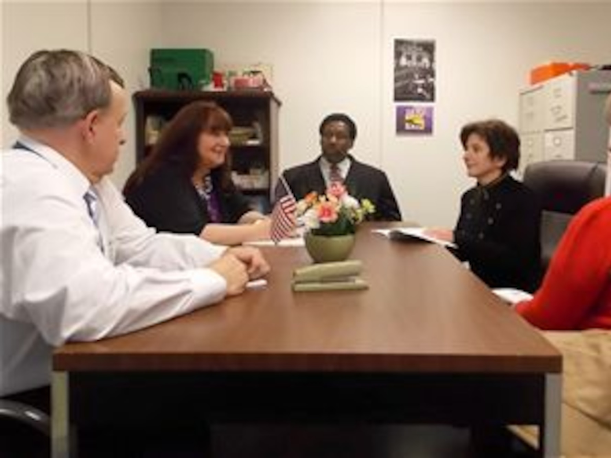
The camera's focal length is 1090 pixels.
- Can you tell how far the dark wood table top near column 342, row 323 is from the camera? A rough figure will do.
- Close to 220 centimeters.
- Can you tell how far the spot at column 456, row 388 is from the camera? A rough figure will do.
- Close to 210 centimeters.
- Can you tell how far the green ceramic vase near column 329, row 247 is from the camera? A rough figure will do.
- Close to 279 centimeters.
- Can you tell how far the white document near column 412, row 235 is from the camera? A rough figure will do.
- Close to 342 centimeters.
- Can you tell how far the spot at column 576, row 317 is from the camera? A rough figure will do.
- Close to 246 centimeters.
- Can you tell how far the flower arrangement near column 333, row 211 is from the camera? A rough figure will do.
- Close to 277 centimeters.
